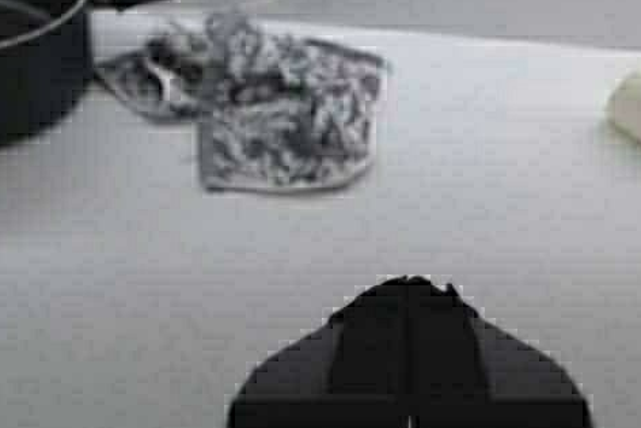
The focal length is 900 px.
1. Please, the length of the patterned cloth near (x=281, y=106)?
Somewhere around 240 millimeters.
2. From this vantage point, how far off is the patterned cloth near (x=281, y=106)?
The camera is 743 millimeters from the patterned cloth near (x=281, y=106).
